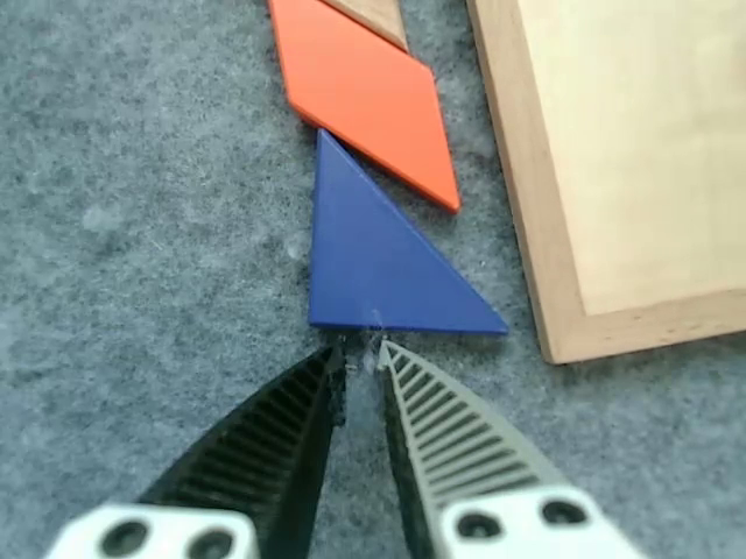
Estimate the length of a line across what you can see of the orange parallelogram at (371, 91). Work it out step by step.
Real size ≈ 2.5 cm
Edges: (342, 138), (399, 48)
Size in the image = √((399 - 342)² + (138 - 48)²) = 107 px
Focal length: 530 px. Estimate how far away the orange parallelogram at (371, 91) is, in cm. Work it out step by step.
Depth = focal length × real size / size in the image = 530 × 2.5 / 107 = 12.4 cm
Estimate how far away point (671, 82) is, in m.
0.128
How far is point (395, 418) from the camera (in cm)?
10.1
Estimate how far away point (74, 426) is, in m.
0.135
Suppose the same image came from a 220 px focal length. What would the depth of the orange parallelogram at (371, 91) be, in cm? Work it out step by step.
Depth = focal length × real size / size in the image = 220 × 2.5 / 107 = 5.1 cm
